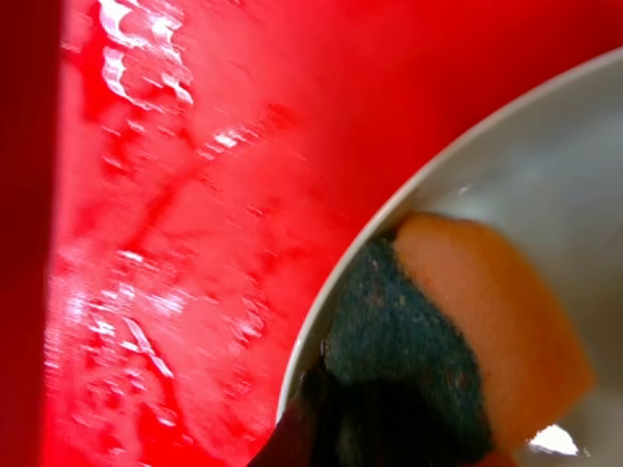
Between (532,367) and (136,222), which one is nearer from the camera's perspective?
(532,367)

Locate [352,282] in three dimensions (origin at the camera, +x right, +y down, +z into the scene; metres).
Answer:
(0.008, 0.010, 0.083)

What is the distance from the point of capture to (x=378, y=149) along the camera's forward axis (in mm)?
93

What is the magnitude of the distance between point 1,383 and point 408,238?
4.35 inches

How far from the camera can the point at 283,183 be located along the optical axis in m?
0.10

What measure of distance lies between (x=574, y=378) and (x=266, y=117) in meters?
0.09

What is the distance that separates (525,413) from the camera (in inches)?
3.08

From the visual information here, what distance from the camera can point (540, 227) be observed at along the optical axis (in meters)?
0.09

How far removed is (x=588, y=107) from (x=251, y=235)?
0.08 meters

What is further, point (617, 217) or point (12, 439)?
point (12, 439)

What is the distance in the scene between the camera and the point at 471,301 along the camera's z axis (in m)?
0.08

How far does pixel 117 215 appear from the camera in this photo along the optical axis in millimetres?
107

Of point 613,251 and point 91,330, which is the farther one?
point 91,330

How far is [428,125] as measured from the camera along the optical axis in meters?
0.09

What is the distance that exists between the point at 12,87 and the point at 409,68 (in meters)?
0.08

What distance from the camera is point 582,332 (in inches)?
3.65

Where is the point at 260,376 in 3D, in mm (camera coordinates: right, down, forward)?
(-13, 38, 113)

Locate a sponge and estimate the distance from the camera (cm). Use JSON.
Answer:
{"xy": [479, 337], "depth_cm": 7.9}
